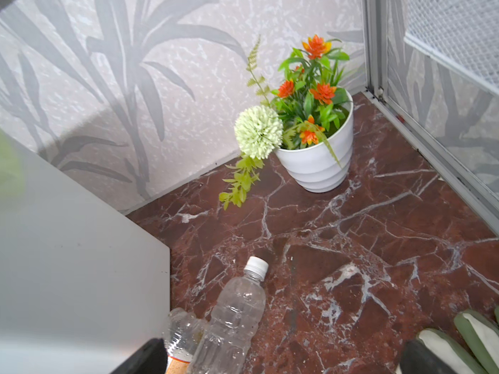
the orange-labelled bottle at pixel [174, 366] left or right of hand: left
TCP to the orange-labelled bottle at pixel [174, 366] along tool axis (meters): 0.126
